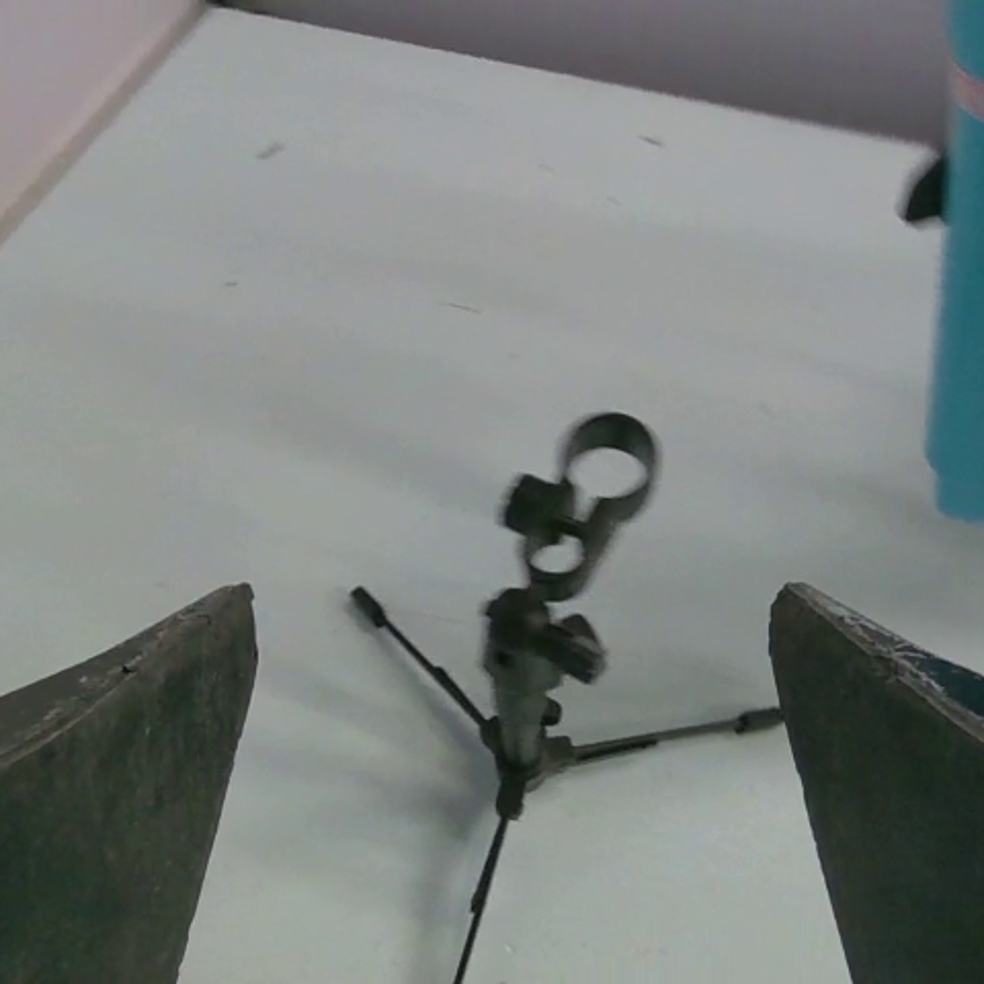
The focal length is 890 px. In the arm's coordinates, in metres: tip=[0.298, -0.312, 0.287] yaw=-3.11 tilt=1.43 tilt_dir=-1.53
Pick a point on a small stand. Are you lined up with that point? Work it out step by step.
Small stand: at (542, 646)
Spot straight below the gripper: (537, 872)
Offset right in the image ≈ 0.004 m
Offset up in the image ≈ 0.030 m
Image right, in the arm's axes = (cos(yaw), sin(yaw)) = (cos(-3.11), sin(-3.11)) = (-1.000, -0.032)
Image up, in the arm's axes = (-sin(yaw), cos(yaw)) = (0.032, -1.000)
Move = offset right · image right + offset up · image up = 0.004 · (-1.000, -0.032) + 0.030 · (0.032, -1.000) = (-0.003, -0.030) m
Target = tip + move = (0.298, -0.312) + (-0.003, -0.030) = (0.295, -0.342) m
Length of the move = √((-0.003)² + (-0.030)²) = 0.030 m
Lined up (within 0.02 m)? 0.030 ≥ 0.02, so no
